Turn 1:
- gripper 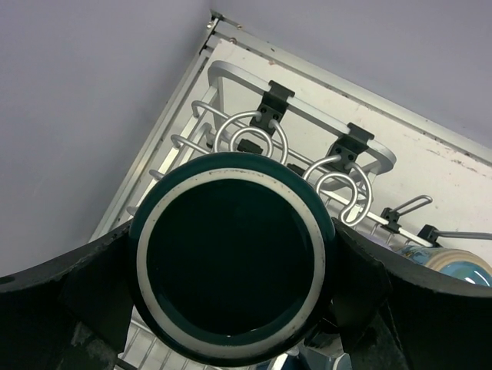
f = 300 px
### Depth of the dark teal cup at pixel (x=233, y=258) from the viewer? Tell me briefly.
Looks like 11.2 centimeters.

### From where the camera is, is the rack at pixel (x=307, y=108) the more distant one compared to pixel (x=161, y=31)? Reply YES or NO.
NO

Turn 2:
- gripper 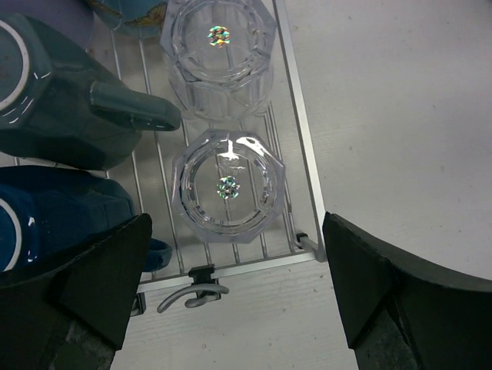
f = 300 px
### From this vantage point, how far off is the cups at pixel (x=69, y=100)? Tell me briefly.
The camera is 15.7 centimeters from the cups at pixel (x=69, y=100).

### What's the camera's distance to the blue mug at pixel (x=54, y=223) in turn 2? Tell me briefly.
Close to 14.9 centimeters.

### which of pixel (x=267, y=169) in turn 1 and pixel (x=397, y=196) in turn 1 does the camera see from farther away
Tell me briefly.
Pixel (x=397, y=196) in turn 1 lies farther out.

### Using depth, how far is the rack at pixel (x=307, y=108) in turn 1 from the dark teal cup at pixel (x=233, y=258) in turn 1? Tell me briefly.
Best guess: 12.9 centimeters.

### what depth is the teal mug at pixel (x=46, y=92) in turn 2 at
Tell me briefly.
The teal mug at pixel (x=46, y=92) in turn 2 sits about 14.5 centimeters away.

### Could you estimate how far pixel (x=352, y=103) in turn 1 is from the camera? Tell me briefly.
Estimated at 46.7 centimeters.

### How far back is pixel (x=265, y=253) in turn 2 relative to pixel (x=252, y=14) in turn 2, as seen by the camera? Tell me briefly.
I'd say 12.6 centimeters.

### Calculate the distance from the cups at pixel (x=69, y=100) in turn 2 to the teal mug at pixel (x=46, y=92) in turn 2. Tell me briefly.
My estimate is 1.3 centimeters.

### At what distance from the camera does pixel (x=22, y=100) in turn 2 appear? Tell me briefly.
About 14.0 centimeters from the camera.

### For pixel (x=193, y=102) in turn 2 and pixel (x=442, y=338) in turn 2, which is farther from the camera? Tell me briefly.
Probably pixel (x=193, y=102) in turn 2.

